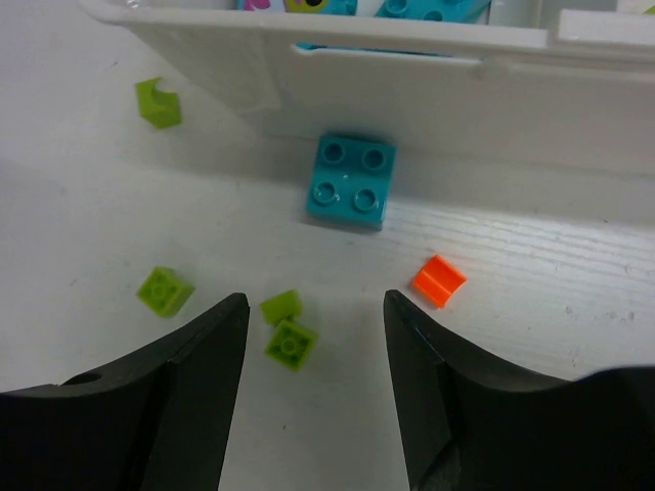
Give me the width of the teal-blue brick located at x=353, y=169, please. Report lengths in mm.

Roughly 30 mm.

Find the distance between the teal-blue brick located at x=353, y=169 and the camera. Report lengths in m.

Roughly 0.160 m.

